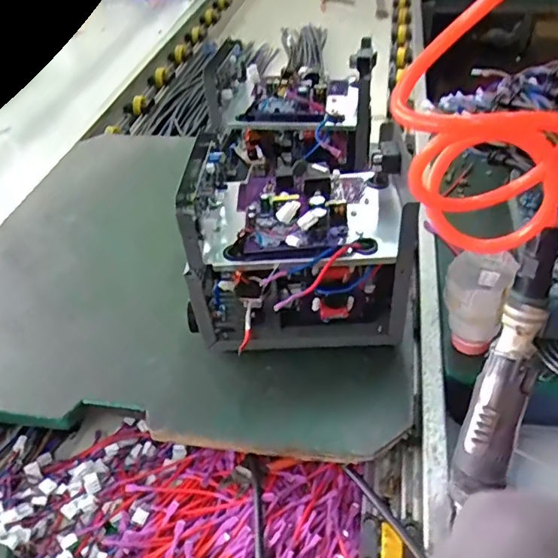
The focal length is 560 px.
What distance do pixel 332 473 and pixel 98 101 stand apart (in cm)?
102.3

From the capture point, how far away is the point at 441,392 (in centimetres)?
55.5

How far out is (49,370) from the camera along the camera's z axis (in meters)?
0.59

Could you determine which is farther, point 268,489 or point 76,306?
point 76,306

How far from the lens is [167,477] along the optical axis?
0.57 metres

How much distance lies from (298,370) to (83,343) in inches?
9.42

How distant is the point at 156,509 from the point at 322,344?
23.1cm

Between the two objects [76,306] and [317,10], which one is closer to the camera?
[76,306]

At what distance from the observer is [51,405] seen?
563 mm

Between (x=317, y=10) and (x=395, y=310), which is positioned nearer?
(x=395, y=310)

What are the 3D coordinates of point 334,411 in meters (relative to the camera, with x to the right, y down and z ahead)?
(0.057, 0.137, 0.575)

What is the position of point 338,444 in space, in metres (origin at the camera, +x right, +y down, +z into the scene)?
(0.061, 0.167, 0.564)

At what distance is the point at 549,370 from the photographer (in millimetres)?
560

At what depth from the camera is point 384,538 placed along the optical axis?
47.1 centimetres

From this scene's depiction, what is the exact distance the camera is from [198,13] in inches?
64.65

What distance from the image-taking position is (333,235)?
51.6 cm

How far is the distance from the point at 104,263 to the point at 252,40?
1124 mm

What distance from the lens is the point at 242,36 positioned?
1.71 metres

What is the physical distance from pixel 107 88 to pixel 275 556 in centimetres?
113.8

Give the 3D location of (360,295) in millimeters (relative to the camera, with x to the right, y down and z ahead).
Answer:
(86, 18, 585)

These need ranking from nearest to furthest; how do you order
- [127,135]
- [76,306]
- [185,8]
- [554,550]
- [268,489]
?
[554,550]
[268,489]
[76,306]
[127,135]
[185,8]

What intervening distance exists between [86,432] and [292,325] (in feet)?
0.88

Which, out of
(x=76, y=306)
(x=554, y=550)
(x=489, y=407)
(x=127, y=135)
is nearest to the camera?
(x=554, y=550)
